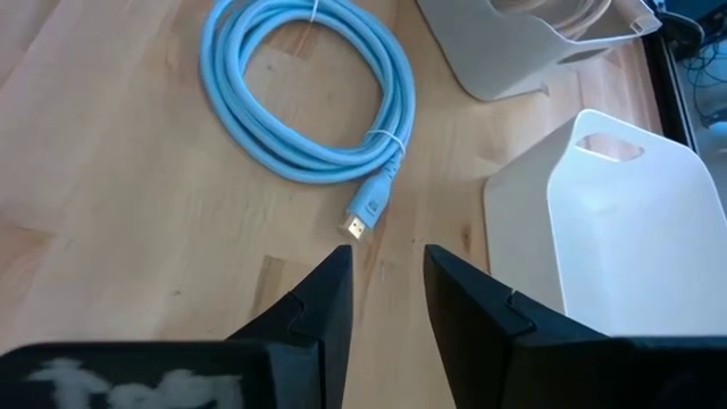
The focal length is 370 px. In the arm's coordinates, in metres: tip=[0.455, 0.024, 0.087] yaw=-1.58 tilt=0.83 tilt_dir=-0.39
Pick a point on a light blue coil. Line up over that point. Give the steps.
Light blue coil: pixel (307, 91)
Going straight down, the gripper lands at: (310, 305)
Offset right in the image ≈ -0.011 m
Offset up in the image ≈ 0.129 m
Image right, in the arm's axes = (cos(yaw), sin(yaw)) = (cos(-1.58), sin(-1.58)) = (-0.009, -1.000)
Image up, in the arm's axes = (-sin(yaw), cos(yaw)) = (1.000, -0.009)
Move = offset right × image right + offset up × image up = -0.011 × (-0.009, -1.000) + 0.129 × (1.000, -0.009) = (0.129, 0.010) m
Goal = tip + move = (0.455, 0.024) + (0.129, 0.010) = (0.584, 0.034) m
Distance to move = √(0.129² + 0.010²) = 0.129 m
Lined up to begin with (within 0.02 m)? 0.129 ≥ 0.02, so no
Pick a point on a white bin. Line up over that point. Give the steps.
White bin: pixel (636, 227)
Going straight down, the gripper lands at: (310, 305)
Offset right in the image ≈ 0.254 m
Offset up in the image ≈ 0.068 m
Image right, in the arm's axes = (cos(yaw), sin(yaw)) = (cos(-1.58), sin(-1.58)) = (-0.009, -1.000)
Image up, in the arm's axes = (-sin(yaw), cos(yaw)) = (1.000, -0.009)
Move = offset right × image right + offset up × image up = 0.254 × (-0.009, -1.000) + 0.068 × (1.000, -0.009) = (0.066, -0.255) m
Goal = tip + move = (0.455, 0.024) + (0.066, -0.255) = (0.521, -0.231) m
Distance to move = √(0.066² + (-0.255)²) = 0.263 m
Lined up to begin with (within 0.02 m)? 0.263 ≥ 0.02, so no
